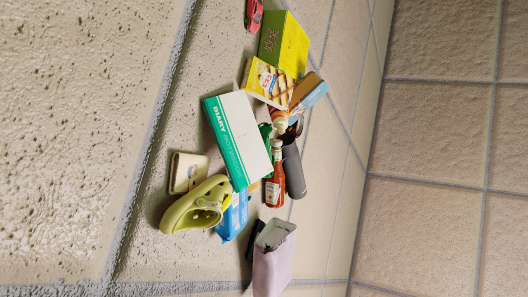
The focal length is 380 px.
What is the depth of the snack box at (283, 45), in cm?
106.5
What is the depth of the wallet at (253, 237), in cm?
111.4
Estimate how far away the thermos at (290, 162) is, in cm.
123.3
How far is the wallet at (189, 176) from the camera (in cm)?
75.6
